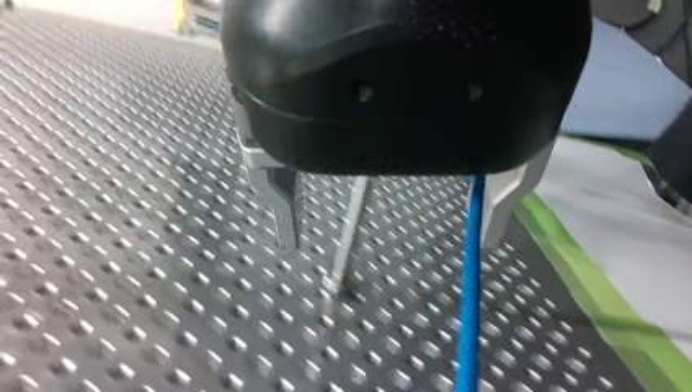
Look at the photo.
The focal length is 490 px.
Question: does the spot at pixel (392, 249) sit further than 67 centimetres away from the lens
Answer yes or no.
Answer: No.

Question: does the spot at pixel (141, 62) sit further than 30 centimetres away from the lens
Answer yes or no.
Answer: Yes.

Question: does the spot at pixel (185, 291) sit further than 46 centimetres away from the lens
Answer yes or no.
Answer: No.

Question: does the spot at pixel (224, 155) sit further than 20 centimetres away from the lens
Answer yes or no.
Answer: Yes.

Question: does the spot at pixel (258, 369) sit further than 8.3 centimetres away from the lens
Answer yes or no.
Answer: Yes.

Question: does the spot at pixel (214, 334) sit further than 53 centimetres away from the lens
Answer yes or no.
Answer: No.

